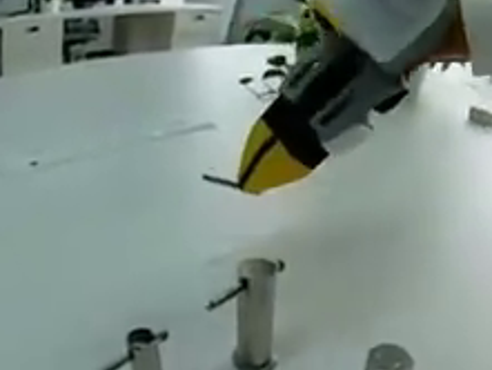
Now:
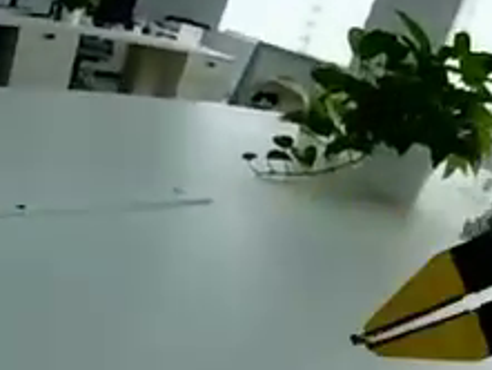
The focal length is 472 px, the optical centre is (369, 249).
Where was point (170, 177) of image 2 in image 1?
[169, 112]
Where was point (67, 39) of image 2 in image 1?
[51, 27]
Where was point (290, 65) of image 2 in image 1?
[278, 0]
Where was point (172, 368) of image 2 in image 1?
[189, 260]
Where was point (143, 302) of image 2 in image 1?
[156, 212]
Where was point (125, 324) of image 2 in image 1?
[141, 232]
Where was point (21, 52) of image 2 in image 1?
[8, 52]
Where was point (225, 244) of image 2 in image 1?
[231, 154]
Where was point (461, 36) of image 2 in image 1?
out of view
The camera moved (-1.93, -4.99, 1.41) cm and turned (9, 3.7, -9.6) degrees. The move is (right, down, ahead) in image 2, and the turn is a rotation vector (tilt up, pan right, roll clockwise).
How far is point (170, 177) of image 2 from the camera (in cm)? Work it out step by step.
Same point in image 1: (169, 112)
Lens distortion: too large to triangulate
Estimated depth ≈ 62.6 cm
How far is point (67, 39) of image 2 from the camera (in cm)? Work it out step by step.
Same point in image 1: (51, 27)
Lens distortion: too large to triangulate
Estimated depth ≈ 216.2 cm
